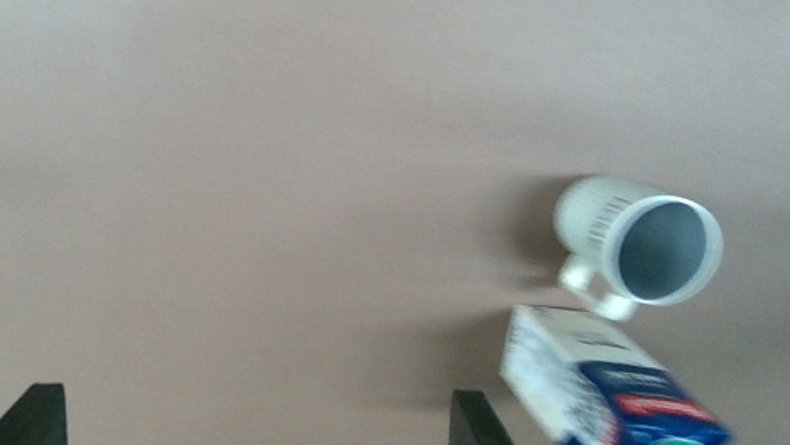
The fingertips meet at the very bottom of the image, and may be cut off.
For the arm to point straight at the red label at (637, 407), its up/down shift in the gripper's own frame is 11.0 cm down.
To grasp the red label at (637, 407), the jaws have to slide right.
